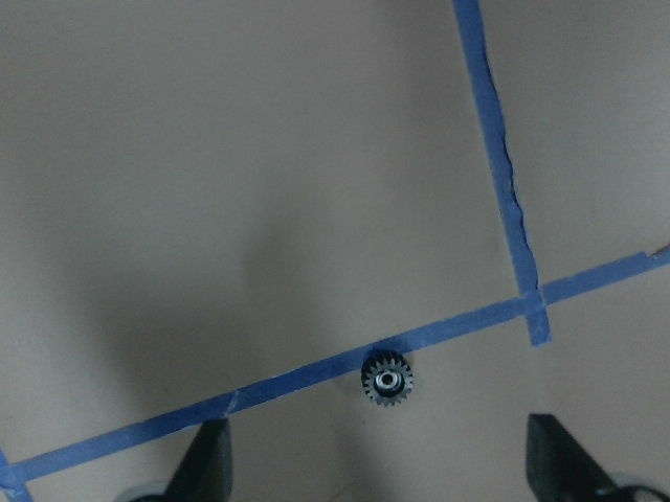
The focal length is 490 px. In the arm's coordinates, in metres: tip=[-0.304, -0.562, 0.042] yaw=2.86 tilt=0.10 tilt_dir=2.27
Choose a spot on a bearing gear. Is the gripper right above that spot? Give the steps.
Bearing gear: pixel (387, 377)
Spot straight below the gripper: (356, 362)
Gap right in the picture ≈ 0.013 m
Gap up in the picture ≈ -0.006 m
Picture right, in the arm's axes = (cos(yaw), sin(yaw)) = (cos(2.86), sin(2.86)) = (-0.961, 0.278)
Picture up, in the arm's axes = (-sin(yaw), cos(yaw)) = (-0.278, -0.961)
Move = gap right × picture right + gap up × picture up = 0.013 × (-0.961, 0.278) + (-0.006) × (-0.278, -0.961) = (-0.011, 0.009) m
New position = tip + move = (-0.304, -0.562) + (-0.011, 0.009) = (-0.315, -0.553) m
Length of the move = √((-0.011)² + 0.009²) = 0.014 m
Lined up (within 0.02 m)? 0.014 < 0.02, so yes
